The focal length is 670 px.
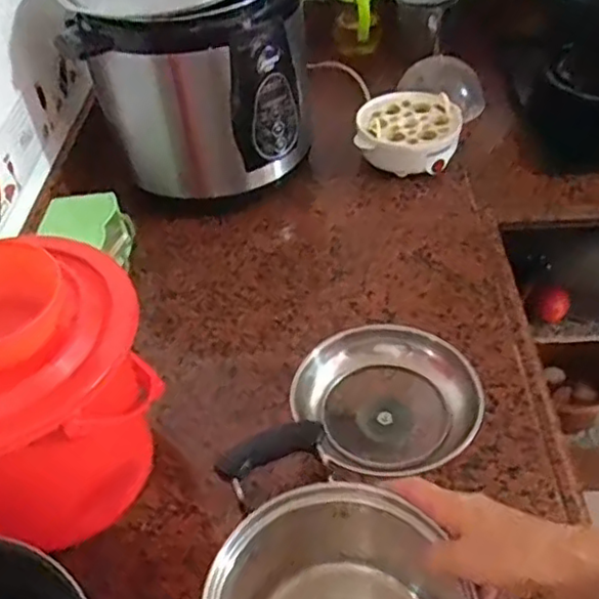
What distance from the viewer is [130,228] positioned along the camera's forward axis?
2.840 feet

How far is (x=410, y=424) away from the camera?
0.642m

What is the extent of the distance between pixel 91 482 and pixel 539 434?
1.371ft

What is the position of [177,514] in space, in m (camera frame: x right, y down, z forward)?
(-0.113, 0.199, 0.624)

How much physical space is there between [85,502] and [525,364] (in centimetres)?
45.6

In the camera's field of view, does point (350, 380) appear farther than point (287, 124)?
No

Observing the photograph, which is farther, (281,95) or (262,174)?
(262,174)

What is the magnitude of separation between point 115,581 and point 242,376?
0.785 feet

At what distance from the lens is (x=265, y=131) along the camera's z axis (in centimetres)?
83.2

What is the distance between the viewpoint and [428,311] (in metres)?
0.787

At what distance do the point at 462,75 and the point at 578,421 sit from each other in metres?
0.733

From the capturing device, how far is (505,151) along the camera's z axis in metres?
0.933

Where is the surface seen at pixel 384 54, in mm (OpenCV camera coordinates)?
(148, -427, 1180)

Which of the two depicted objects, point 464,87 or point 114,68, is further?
point 464,87

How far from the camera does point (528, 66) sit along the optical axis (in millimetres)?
1094

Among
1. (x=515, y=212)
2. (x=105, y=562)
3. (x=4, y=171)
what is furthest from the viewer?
(x=515, y=212)

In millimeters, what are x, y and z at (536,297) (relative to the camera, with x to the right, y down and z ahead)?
(411, -4, 1175)

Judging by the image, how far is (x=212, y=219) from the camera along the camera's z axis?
3.042 feet

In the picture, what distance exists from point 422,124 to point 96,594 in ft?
2.321

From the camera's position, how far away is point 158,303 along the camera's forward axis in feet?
2.652

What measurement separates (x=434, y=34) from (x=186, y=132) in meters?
0.481

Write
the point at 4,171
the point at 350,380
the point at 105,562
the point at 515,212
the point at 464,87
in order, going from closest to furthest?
the point at 105,562 < the point at 350,380 < the point at 4,171 < the point at 515,212 < the point at 464,87

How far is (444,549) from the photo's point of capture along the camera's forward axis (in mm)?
453
